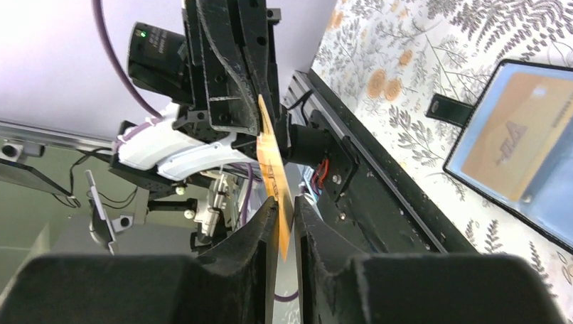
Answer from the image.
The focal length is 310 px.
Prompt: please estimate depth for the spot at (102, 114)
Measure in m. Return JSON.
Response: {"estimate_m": 0.72}

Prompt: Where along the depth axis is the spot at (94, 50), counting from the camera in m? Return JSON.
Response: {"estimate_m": 0.63}

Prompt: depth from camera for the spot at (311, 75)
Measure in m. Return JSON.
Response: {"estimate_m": 0.65}

